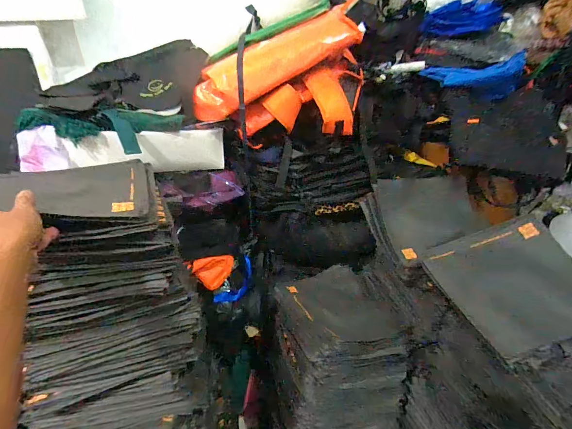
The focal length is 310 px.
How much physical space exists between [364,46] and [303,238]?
0.804 m

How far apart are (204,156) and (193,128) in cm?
8.1

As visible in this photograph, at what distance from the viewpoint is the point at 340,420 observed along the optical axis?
1.003 metres

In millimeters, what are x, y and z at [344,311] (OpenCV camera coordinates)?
(192, 318, 1015)

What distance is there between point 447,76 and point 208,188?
0.893 meters

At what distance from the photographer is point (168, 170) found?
825mm

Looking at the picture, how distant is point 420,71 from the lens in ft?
3.675

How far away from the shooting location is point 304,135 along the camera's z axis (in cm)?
92.5

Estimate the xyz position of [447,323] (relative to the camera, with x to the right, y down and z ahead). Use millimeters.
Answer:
(400, 270, 764)

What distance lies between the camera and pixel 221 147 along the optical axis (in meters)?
0.891

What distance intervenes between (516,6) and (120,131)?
5.010ft

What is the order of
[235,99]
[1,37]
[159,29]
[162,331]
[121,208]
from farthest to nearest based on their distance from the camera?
[159,29] > [1,37] > [235,99] > [162,331] > [121,208]

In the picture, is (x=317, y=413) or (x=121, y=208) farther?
(x=317, y=413)

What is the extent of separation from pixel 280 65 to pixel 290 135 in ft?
0.621

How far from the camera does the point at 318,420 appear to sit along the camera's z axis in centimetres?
103.4

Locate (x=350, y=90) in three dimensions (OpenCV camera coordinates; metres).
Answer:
(0.192, -0.369, 0.923)

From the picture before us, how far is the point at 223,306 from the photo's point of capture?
3.346 ft

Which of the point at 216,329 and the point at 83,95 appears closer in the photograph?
the point at 83,95

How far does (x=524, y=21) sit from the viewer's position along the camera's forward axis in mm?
1198

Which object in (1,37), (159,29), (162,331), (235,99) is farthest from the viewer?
(159,29)

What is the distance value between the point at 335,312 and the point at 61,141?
0.915 m

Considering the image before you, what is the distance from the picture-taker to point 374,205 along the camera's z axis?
0.941 metres

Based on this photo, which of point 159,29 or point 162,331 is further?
point 159,29
